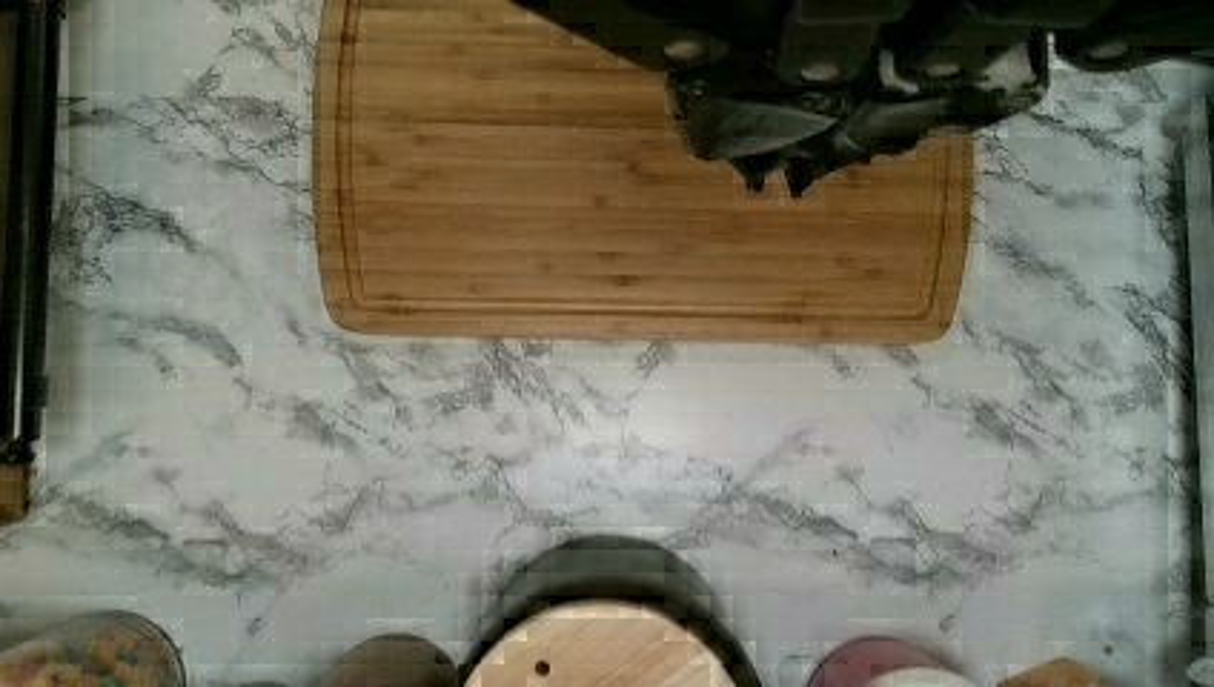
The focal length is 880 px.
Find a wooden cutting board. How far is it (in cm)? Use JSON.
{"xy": [525, 218], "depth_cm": 56.2}
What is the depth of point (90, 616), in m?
0.551
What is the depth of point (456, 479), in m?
0.567
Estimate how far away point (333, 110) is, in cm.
56.7
